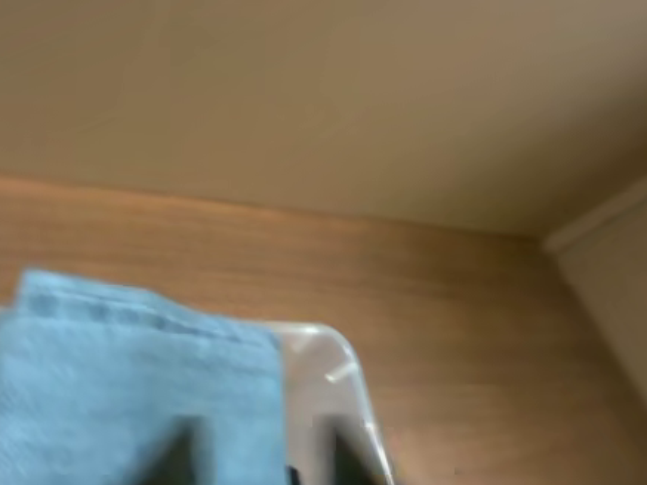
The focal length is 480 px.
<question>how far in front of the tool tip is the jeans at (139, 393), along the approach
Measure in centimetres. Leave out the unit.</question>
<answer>12.1</answer>
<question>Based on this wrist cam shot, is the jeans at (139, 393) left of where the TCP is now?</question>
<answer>Yes</answer>
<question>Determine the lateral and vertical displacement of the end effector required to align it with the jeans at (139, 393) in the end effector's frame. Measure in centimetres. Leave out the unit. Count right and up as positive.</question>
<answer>(-6.4, -9.3)</answer>
